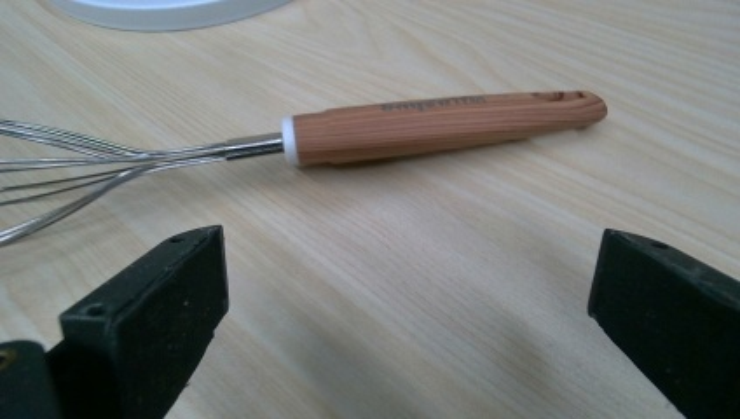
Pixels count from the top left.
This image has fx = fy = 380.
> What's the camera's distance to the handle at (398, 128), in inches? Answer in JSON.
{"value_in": 5.2}
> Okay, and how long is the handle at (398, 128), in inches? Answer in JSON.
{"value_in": 4.8}
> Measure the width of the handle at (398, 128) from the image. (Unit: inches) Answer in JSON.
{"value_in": 0.7}
